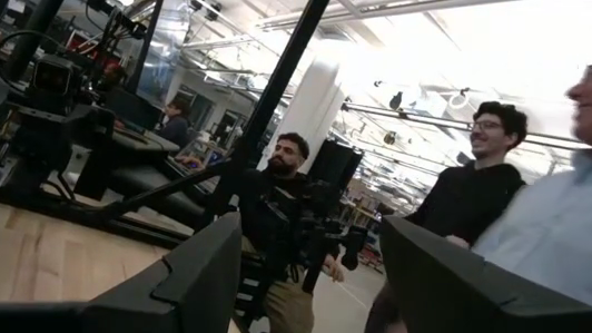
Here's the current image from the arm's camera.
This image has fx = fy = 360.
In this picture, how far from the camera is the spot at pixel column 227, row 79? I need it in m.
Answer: That's 4.424 meters.
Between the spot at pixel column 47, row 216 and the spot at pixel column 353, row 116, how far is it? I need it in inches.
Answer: Looks like 169.2 inches.
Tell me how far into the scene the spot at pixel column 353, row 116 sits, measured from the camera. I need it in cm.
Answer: It's about 459.8 centimeters away.
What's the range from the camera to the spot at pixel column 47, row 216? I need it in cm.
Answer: Around 49.7 centimeters.
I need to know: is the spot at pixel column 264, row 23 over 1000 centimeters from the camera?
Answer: Nope.
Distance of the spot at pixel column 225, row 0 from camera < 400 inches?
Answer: Yep.
